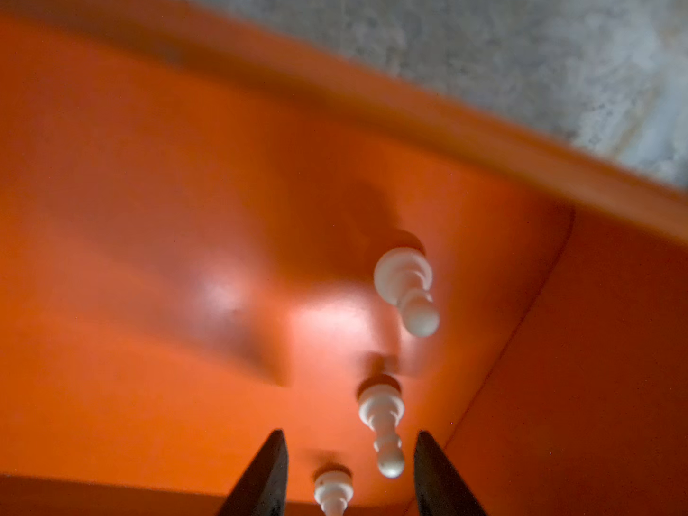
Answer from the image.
distance from pixel column 385, row 55 to the orange tray located at column 98, row 167 is roughly 2.7 in
The orange tray located at column 98, row 167 is at a depth of 3.0 in.
In terms of distance to the camera, between pixel column 385, row 55 and pixel column 105, row 329 the larger belongs to pixel column 105, row 329.
Relative to the camera, pixel column 511, row 483 sits at a depth of 3.5 in.
